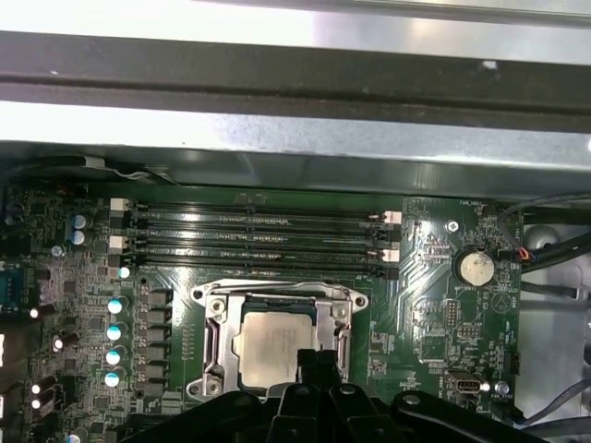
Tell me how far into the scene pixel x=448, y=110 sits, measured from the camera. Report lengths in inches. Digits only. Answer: 2.5
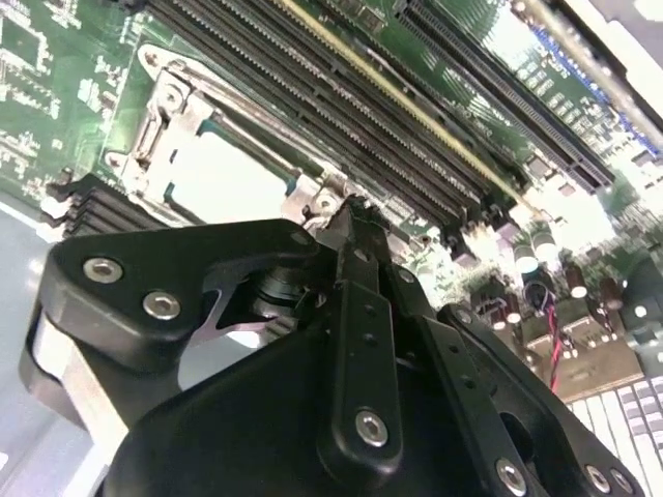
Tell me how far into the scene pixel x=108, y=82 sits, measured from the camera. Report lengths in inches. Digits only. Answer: 6.1
